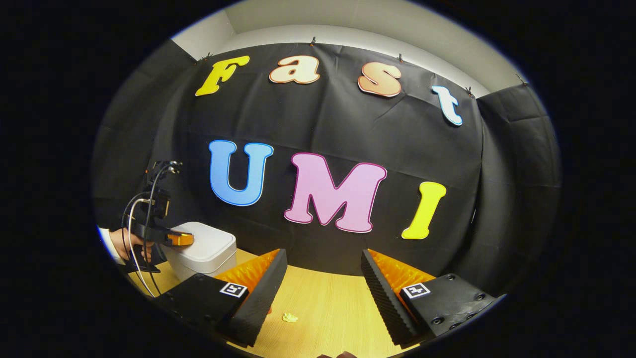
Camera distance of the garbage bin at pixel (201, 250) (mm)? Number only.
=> 302
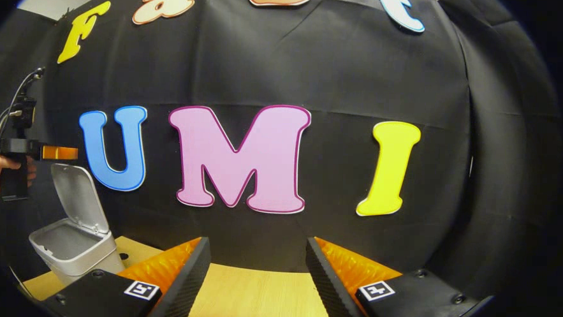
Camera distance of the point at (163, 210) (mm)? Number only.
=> 622
